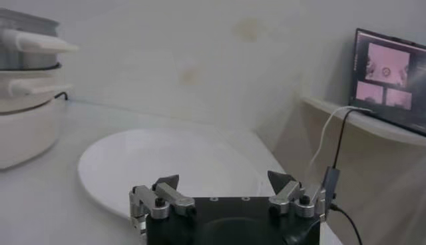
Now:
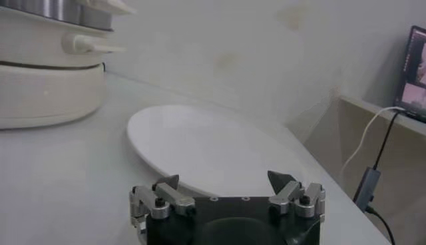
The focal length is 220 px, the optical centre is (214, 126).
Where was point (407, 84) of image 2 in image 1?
[358, 82]
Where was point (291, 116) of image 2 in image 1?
[259, 122]
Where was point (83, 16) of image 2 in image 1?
[22, 59]
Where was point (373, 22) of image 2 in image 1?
[322, 28]
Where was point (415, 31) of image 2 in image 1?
[359, 33]
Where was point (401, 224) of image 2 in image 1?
[375, 210]
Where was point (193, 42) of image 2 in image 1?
[153, 61]
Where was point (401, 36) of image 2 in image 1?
[349, 38]
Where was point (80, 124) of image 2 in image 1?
[33, 164]
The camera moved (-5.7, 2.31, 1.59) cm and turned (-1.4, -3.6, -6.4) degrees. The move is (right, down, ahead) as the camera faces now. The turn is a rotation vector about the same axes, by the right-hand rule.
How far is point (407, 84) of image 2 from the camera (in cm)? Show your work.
Same point in image 1: (358, 82)
Lens distortion: small
Corrected for the turn = (358, 82) rotated by (1.4, 3.6, 6.4) degrees = (384, 92)
Parallax in x = 384 - 407 = -23 px
Pixels from centre = 384 - 214 = 170 px
Depth = (focal length · move right - pixels from centre · move ahead) / parallax = (220 · (-5.7) - 170 · 1.59) / (-23) = (-1254 - 270.3) / (-23) = -1524.3 / (-23) = 66.3 cm
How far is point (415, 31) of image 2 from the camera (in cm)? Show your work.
Same point in image 1: (359, 33)
Lens distortion: small
Corrected for the turn = (359, 33) rotated by (1.4, 3.6, 6.4) degrees = (392, 41)
Parallax in x = 392 - 415 = -23 px
Pixels from centre = 392 - 214 = 178 px
Depth = (focal length · move right - pixels from centre · move ahead) / parallax = (220 · (-5.7) - 178 · 1.59) / (-23) = (-1254 - 283.02) / (-23) = -1537.02 / (-23) = 66.8 cm
